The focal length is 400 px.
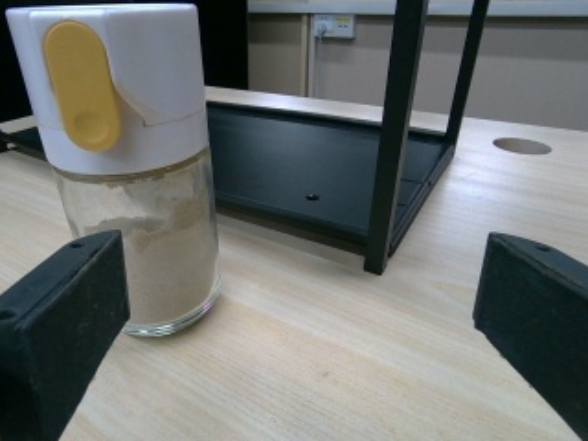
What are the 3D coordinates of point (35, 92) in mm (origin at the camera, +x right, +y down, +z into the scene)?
(-96, -48, 141)

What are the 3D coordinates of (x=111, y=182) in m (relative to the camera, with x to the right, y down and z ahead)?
(-0.073, -0.015, 0.154)

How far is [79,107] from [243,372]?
13.2 cm

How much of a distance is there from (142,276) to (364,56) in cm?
153.7

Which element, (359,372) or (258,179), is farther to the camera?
(258,179)

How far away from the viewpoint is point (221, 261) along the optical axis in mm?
261

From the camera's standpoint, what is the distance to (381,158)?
8.54 inches

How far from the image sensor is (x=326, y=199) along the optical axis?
0.314 meters

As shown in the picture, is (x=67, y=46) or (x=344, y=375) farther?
(x=344, y=375)

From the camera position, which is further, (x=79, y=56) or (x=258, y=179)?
(x=258, y=179)

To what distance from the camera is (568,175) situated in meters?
0.403

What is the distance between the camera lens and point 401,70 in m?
0.188

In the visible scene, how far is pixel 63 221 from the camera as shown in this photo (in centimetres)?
30.3

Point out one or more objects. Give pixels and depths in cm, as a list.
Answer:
- shaker (124, 166): 15.2 cm

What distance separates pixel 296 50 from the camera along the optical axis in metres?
1.670

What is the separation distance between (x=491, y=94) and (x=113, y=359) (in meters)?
1.457

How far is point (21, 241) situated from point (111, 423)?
18.2cm

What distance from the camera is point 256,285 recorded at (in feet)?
0.793
